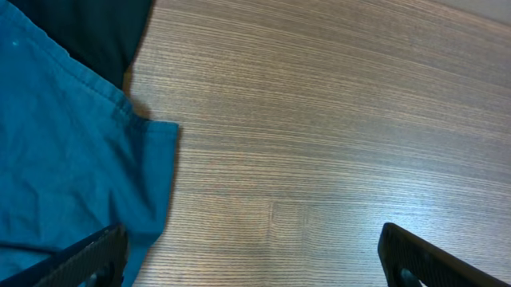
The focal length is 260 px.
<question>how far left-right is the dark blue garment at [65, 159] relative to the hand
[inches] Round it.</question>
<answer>left by 6 inches</answer>
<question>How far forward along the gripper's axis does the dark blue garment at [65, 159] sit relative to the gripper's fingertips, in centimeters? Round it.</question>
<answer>11 centimeters</answer>
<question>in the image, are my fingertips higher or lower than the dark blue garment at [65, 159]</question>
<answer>lower</answer>
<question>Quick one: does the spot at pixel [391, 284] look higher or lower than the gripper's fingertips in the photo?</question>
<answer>lower</answer>
